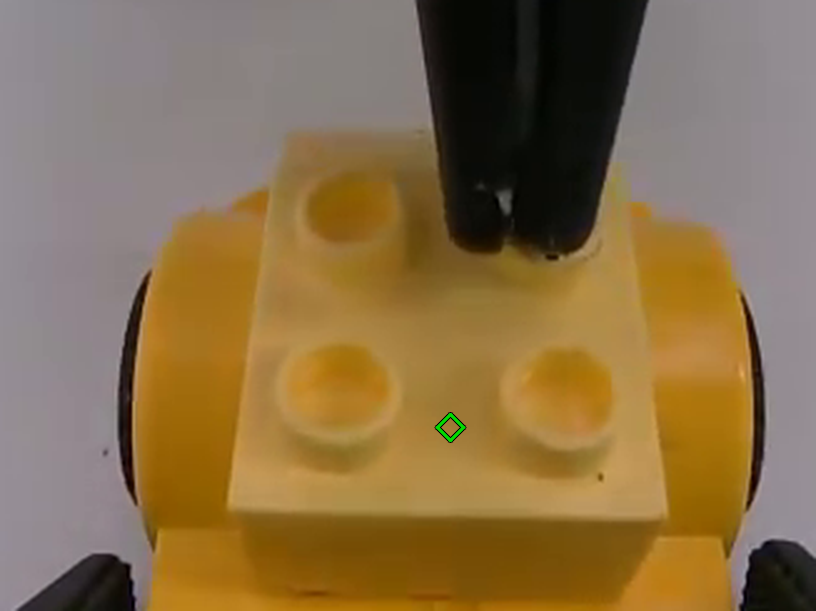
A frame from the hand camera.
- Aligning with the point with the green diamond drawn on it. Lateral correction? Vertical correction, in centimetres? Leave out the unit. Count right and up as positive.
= (0.1, 2.9)
